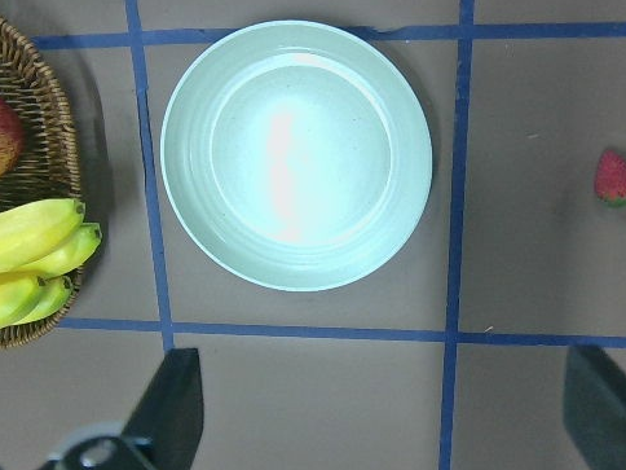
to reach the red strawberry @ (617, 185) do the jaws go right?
yes
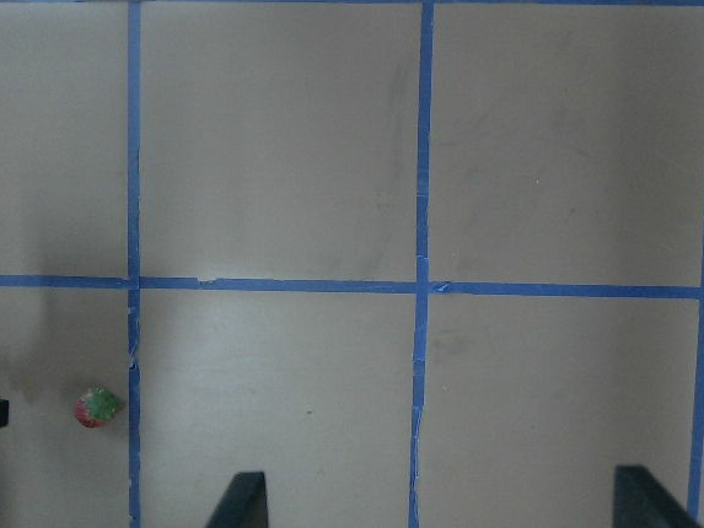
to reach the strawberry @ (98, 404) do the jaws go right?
no
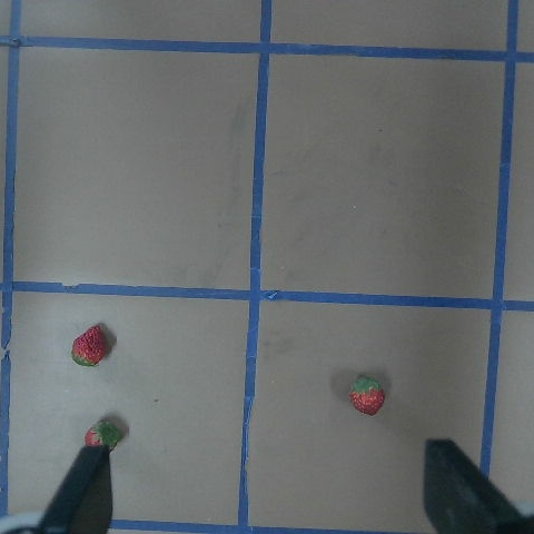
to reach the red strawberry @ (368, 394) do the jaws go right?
yes
